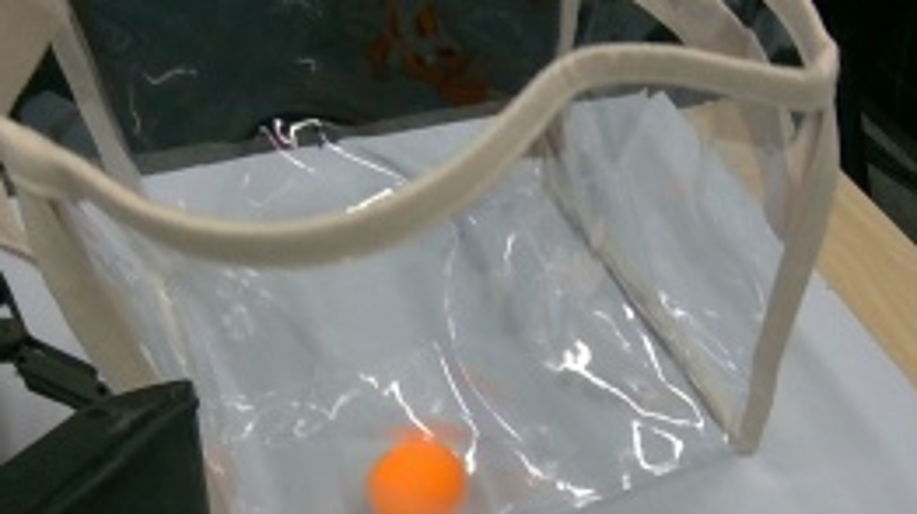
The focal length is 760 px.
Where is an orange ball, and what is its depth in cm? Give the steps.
Pixel: (414, 480)
Edge pixels: (375, 464), (460, 506)
Size in the image = sqrt((460 - 375)^2 + (506 - 464)^2) = 95 px
True size: about 4.0 cm
Distance = focal length * true size / size in the image = 760 * 4.0 / 95 = 32.0 cm
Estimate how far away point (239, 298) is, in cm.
39.1
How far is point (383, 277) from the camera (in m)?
0.405
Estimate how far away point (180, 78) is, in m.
0.366
